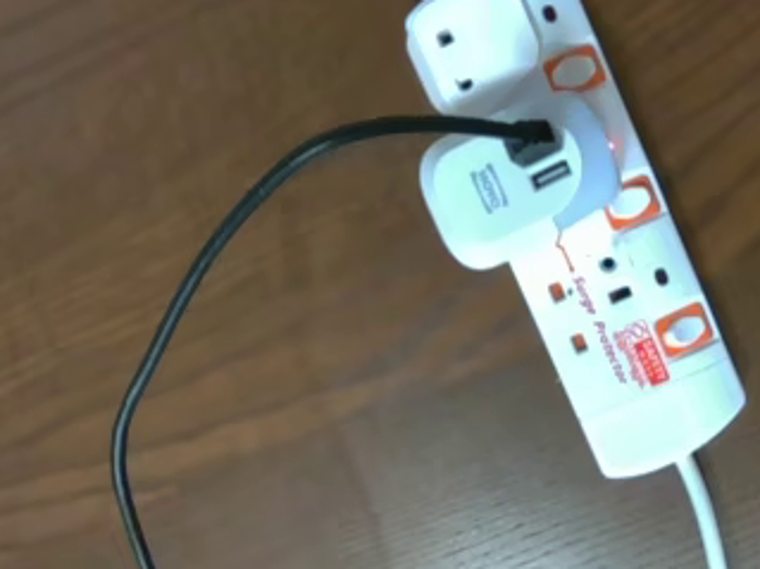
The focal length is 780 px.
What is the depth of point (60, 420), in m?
0.387
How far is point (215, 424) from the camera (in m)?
0.373
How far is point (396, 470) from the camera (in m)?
0.362
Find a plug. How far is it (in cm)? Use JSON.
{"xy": [508, 189], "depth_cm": 27.4}
